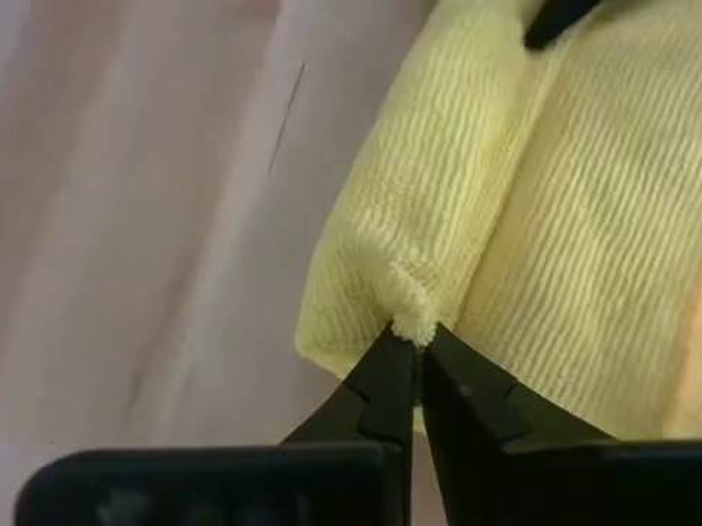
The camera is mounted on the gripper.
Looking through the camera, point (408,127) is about 118 millimetres away.
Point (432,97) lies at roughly 120 millimetres from the camera.
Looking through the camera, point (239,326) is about 117 millimetres away.
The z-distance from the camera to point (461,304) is 123 millimetres.
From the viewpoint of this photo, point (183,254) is 122 millimetres away.
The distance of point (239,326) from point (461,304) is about 56 millimetres.
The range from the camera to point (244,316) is 117 millimetres.
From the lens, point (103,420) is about 114 millimetres away.
